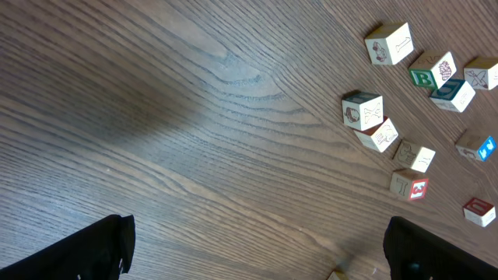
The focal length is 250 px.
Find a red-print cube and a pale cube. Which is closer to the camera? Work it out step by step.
Red-print cube: pixel (479, 213), depth ≈ 43.1 cm
Pale cube: pixel (387, 42), depth ≈ 24.8 cm
Depths: 24.8 < 43.1
Closer: pale cube
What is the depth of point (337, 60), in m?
0.27
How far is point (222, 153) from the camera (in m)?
0.26
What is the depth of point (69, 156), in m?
0.21
